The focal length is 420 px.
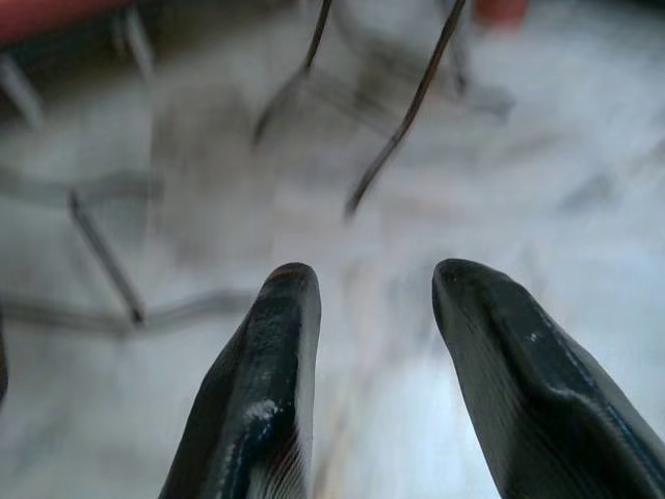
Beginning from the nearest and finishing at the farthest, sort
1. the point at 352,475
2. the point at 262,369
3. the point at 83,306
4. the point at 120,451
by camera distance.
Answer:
1. the point at 262,369
2. the point at 352,475
3. the point at 120,451
4. the point at 83,306

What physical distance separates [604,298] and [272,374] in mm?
1016

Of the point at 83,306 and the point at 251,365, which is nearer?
the point at 251,365

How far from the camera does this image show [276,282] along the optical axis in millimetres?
81

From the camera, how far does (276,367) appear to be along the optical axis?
2.37 inches

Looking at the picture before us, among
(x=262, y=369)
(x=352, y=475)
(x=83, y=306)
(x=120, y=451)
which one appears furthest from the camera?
(x=83, y=306)

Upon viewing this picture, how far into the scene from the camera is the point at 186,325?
90.3 cm

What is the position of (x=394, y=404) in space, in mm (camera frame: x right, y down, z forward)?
(119, 306, 791)

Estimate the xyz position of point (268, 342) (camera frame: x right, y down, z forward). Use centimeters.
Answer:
(-1.0, 1.5, 6.4)

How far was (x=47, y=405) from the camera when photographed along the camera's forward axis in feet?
2.822

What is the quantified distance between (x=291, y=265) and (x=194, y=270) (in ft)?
3.092

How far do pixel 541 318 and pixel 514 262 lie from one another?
951mm

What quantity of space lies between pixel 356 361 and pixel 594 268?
0.570 m

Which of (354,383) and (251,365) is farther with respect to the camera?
(354,383)

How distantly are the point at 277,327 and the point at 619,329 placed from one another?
99.6 centimetres

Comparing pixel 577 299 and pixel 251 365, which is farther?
pixel 577 299

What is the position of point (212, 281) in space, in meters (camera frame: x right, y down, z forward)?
(-0.274, 0.085, 0.956)

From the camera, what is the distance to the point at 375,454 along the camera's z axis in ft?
2.426

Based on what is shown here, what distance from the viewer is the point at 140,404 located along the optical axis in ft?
2.770

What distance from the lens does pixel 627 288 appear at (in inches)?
35.13

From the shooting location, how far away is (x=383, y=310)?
0.899 metres

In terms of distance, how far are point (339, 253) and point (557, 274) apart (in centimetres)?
48.8

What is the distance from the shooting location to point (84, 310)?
3.094 ft
